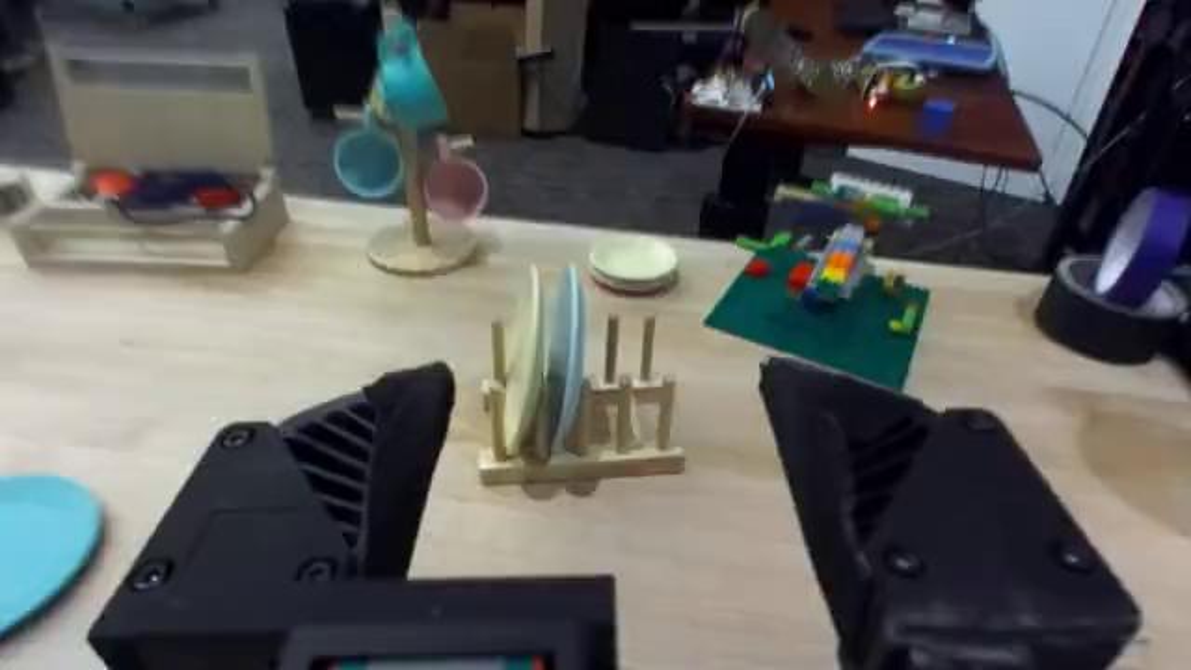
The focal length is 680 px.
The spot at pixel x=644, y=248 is 1.6 centimeters above the work surface.
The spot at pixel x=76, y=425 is 0.0 centimeters above the work surface.
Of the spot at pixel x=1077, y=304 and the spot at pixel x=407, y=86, the spot at pixel x=407, y=86 is higher.
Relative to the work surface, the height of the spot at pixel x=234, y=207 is 4.1 centimeters.
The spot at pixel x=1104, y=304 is 4.8 centimeters above the work surface.
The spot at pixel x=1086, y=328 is 2.4 centimeters above the work surface.
